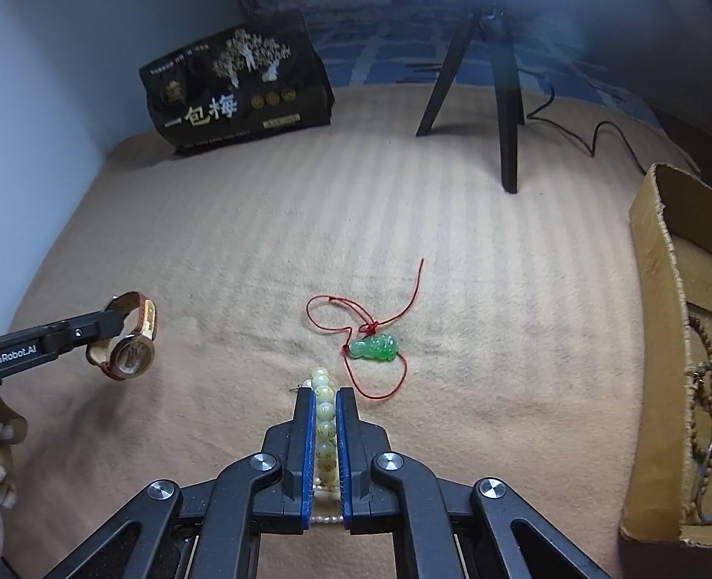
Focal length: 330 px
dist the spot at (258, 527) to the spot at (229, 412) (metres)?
0.147m.
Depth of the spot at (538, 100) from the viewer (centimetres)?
34.2cm.
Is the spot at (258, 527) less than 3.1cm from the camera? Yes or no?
No.
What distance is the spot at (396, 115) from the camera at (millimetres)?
355mm.
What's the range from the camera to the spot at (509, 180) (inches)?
10.2in.
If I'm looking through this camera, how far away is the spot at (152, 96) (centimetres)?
32.7cm.
